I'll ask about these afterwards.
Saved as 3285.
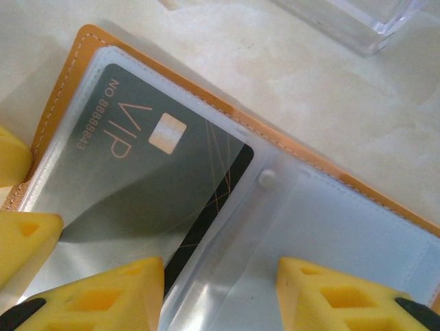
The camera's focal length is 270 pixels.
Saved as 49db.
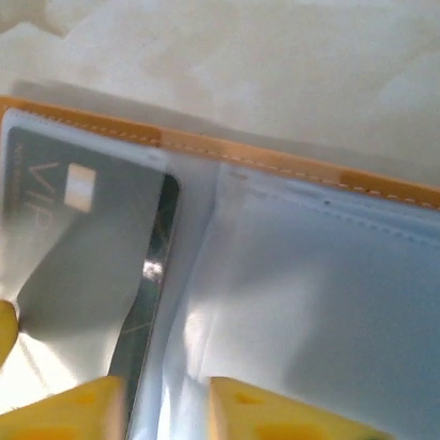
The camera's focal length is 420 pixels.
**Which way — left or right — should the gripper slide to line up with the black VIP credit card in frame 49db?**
Left.

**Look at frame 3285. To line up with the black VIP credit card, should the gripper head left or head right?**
Left.

